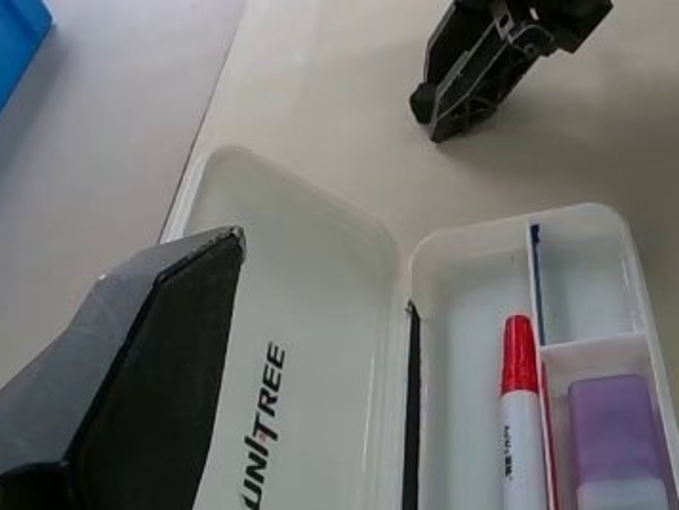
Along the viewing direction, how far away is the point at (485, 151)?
33.6 cm or so.

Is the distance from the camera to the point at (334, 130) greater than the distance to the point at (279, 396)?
yes

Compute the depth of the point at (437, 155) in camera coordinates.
About 34.7 cm from the camera.

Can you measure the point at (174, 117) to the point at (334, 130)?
Around 12.0 cm, point to point.

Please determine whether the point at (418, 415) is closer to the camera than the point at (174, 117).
yes

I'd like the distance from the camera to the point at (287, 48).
I'd estimate 46.4 cm.

